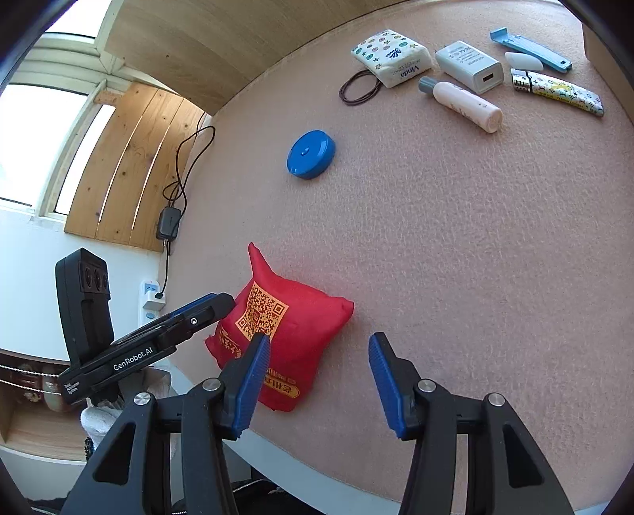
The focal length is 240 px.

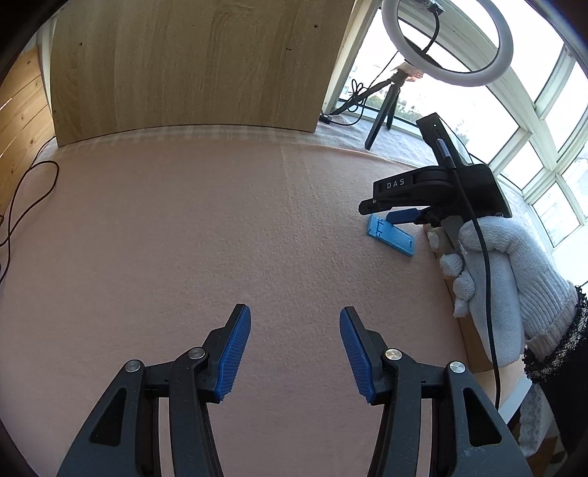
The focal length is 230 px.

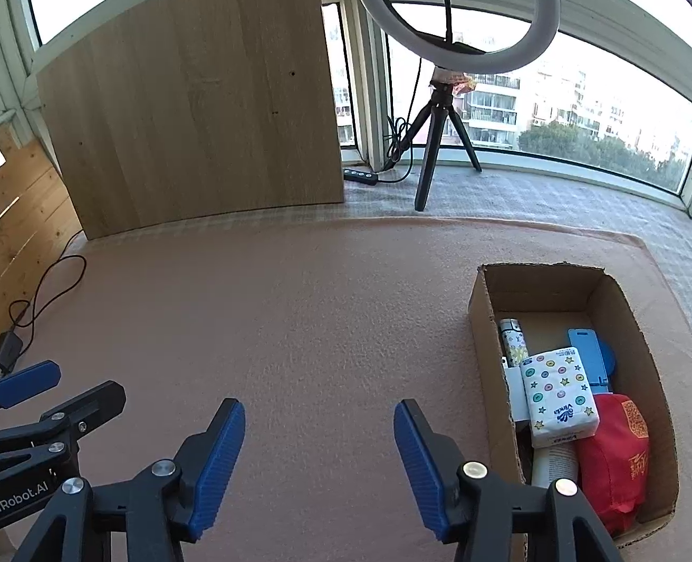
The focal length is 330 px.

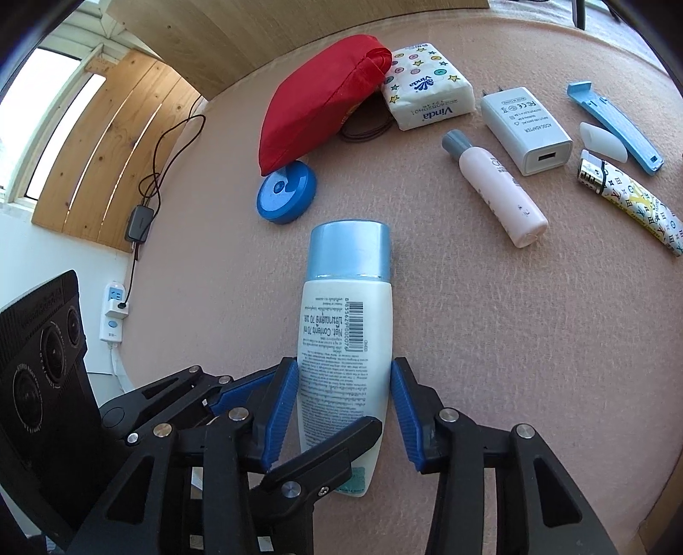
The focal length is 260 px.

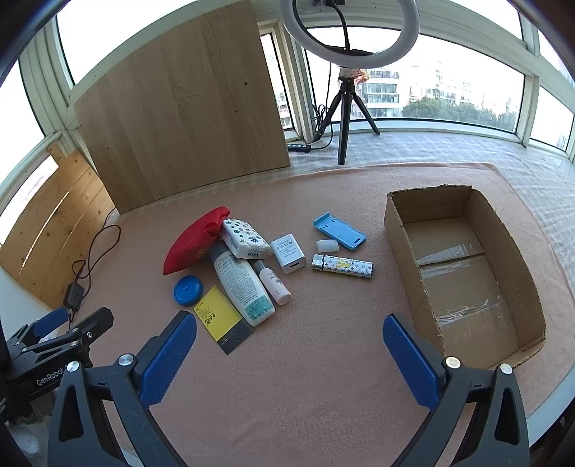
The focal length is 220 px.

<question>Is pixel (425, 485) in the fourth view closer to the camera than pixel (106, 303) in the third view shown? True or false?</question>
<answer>true</answer>
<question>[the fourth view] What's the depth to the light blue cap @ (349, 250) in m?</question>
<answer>roughly 0.119 m</answer>
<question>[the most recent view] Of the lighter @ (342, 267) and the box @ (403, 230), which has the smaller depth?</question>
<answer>the box</answer>
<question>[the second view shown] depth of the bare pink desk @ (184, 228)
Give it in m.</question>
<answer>roughly 0.222 m</answer>
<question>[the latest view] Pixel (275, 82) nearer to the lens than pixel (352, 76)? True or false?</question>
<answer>false</answer>
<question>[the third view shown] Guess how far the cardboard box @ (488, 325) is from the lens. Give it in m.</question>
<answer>roughly 0.246 m</answer>
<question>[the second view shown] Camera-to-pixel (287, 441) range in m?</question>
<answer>roughly 0.144 m</answer>
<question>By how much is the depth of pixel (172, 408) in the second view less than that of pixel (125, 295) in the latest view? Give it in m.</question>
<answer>0.296 m</answer>
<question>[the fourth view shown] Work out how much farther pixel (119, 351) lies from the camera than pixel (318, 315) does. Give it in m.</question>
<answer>roughly 0.276 m</answer>
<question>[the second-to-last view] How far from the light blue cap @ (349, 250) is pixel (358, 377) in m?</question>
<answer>roughly 0.057 m</answer>
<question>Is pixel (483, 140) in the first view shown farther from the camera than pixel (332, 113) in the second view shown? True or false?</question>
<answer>false</answer>
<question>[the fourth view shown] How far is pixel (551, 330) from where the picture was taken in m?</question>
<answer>roughly 0.091 m</answer>
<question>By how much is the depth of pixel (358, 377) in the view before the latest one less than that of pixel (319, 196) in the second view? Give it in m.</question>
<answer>0.184 m</answer>
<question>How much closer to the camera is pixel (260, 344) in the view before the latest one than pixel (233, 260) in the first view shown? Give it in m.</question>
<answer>0.099 m</answer>
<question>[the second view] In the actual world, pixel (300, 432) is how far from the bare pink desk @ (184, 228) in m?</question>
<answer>roughly 0.232 m</answer>
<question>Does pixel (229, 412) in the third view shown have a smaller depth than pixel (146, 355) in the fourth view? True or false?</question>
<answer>true</answer>
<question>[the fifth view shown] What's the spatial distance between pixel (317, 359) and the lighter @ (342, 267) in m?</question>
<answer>roughly 0.121 m</answer>
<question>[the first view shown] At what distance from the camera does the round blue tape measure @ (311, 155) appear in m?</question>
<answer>roughly 0.197 m</answer>
